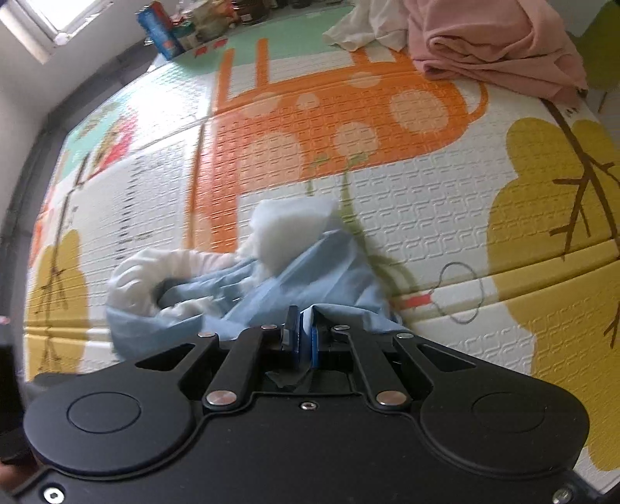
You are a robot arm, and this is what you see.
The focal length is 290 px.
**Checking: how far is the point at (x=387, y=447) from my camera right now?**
The point at (x=387, y=447) lies at roughly 1.6 inches from the camera.

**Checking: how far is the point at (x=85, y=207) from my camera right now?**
The point at (x=85, y=207) lies at roughly 14.8 inches from the camera.

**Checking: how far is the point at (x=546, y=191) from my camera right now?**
The point at (x=546, y=191) lies at roughly 8.4 inches from the camera.

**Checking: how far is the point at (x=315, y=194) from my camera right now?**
The point at (x=315, y=194) lies at roughly 10.6 inches from the camera.

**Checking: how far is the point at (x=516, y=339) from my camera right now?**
The point at (x=516, y=339) lies at roughly 7.3 inches from the camera.

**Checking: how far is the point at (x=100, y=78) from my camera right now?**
The point at (x=100, y=78) lies at roughly 38.4 inches from the camera.

